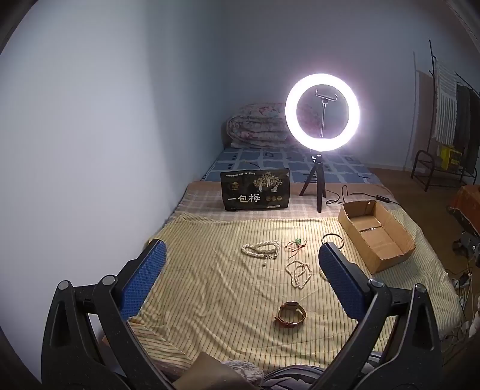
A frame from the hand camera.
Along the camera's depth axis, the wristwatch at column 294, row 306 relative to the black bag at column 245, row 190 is closer.
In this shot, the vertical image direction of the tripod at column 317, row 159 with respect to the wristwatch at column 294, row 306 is up.
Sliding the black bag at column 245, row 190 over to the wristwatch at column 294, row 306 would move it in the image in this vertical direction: down.
